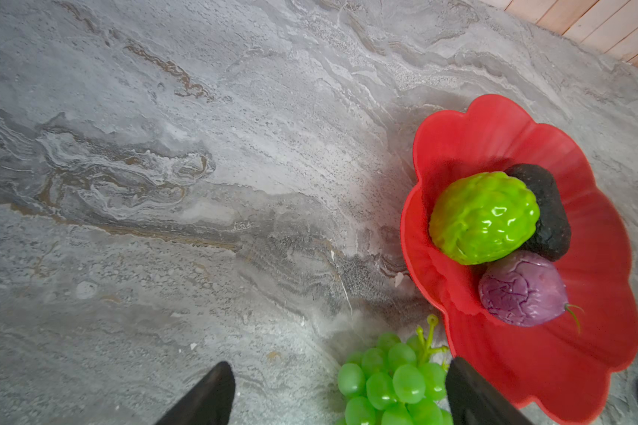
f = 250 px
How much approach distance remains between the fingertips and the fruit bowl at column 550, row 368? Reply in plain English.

That'd be 0.075 metres.

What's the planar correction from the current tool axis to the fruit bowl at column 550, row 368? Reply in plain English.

Move the gripper 0.177 metres right and 0.101 metres down.

